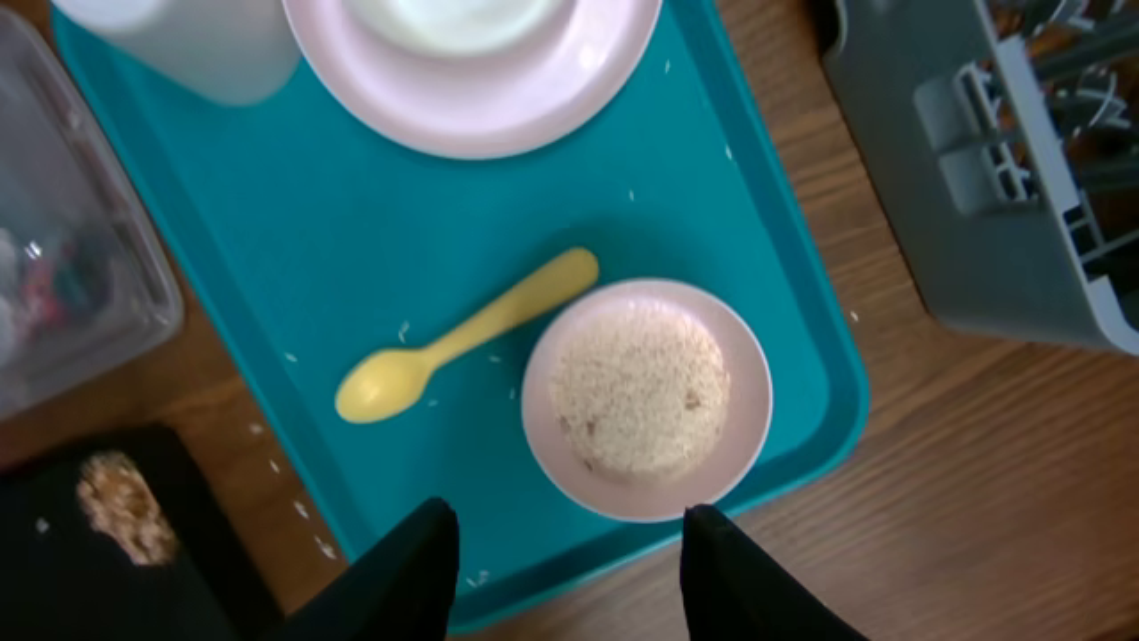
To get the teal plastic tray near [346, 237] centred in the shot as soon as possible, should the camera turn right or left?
Left
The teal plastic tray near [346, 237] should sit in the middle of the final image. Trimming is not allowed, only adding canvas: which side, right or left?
Left
